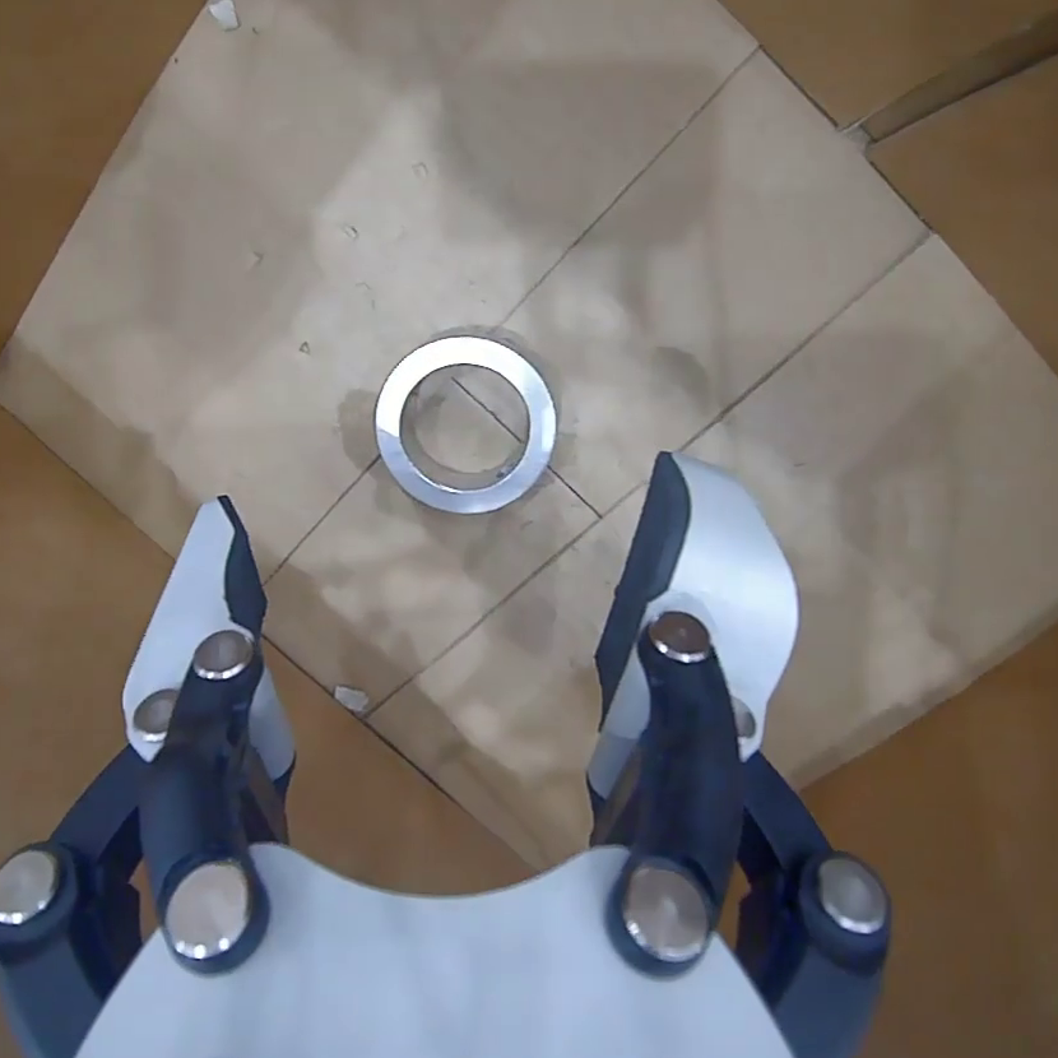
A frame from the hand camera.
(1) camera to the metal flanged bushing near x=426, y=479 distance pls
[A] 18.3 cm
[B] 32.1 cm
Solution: [A]
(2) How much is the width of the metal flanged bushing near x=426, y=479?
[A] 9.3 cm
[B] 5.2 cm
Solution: [B]
